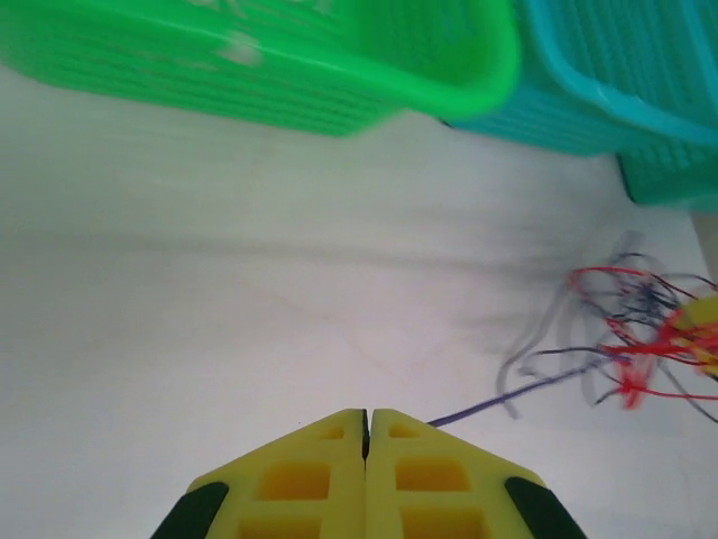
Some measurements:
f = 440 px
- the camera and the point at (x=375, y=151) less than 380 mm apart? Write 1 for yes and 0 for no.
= 1
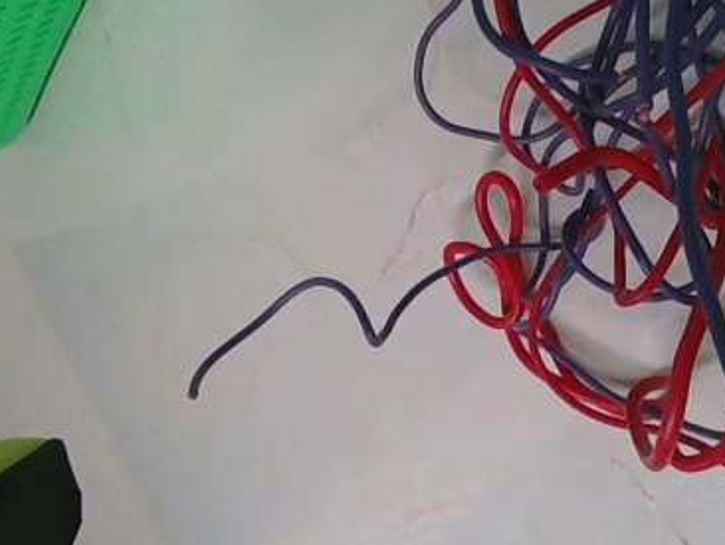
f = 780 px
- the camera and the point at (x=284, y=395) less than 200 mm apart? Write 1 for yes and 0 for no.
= 0
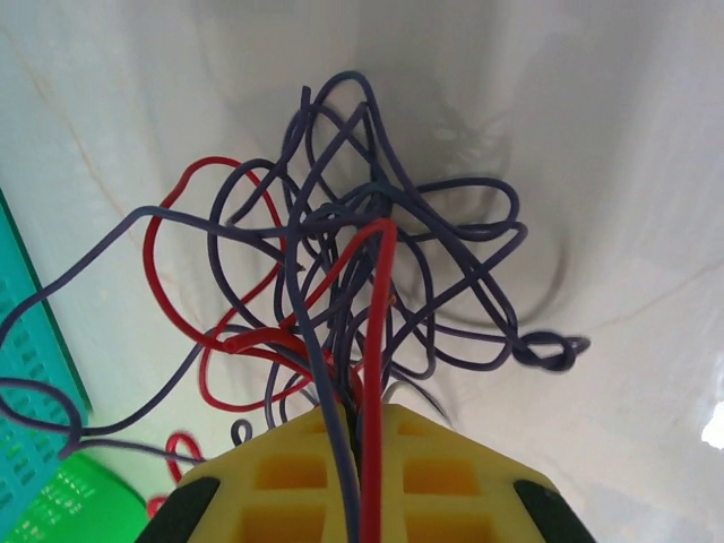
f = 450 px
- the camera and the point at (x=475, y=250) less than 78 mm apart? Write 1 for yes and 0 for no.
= 0
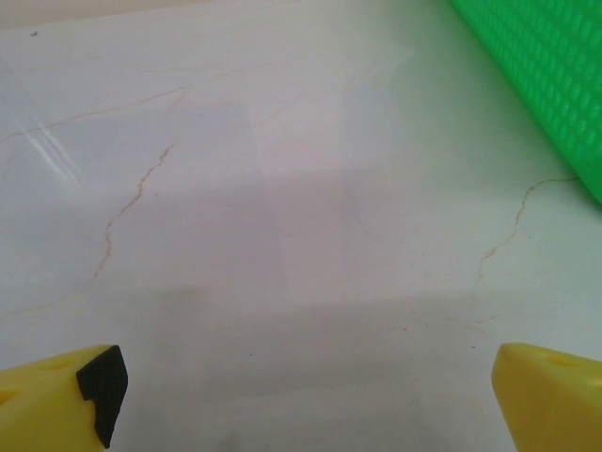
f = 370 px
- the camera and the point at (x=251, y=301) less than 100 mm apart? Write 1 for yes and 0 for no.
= 0
